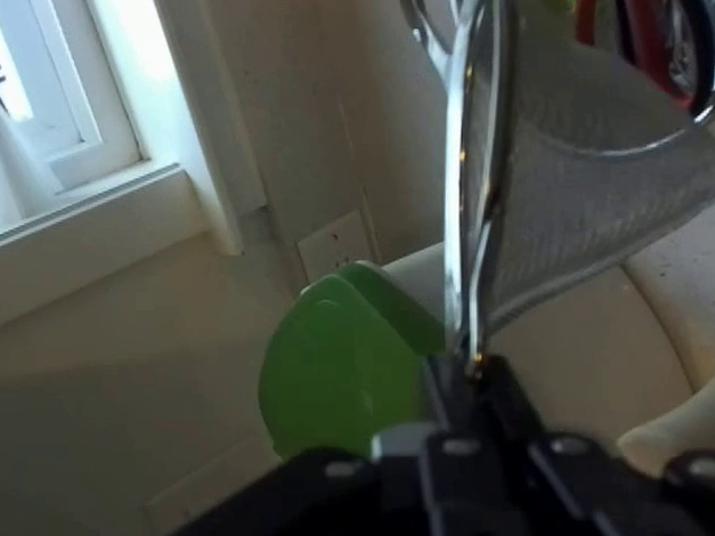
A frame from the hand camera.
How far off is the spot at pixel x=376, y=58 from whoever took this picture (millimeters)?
726 mm

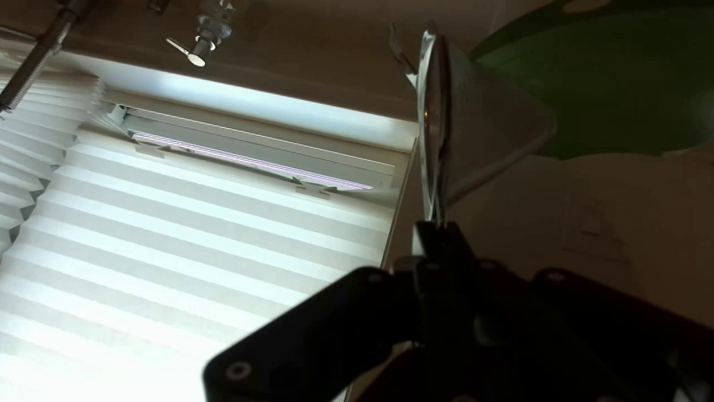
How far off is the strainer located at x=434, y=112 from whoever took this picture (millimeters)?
155 mm

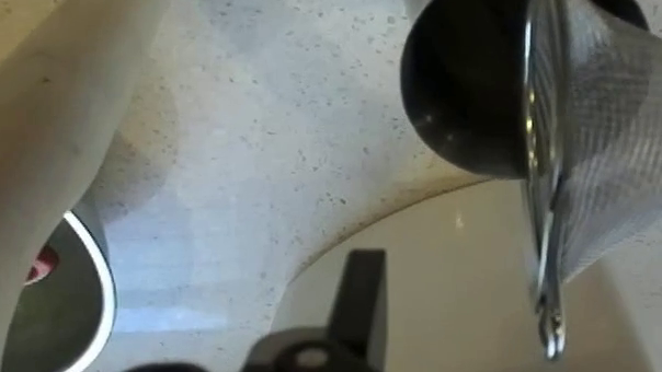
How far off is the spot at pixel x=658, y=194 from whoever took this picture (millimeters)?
202 mm

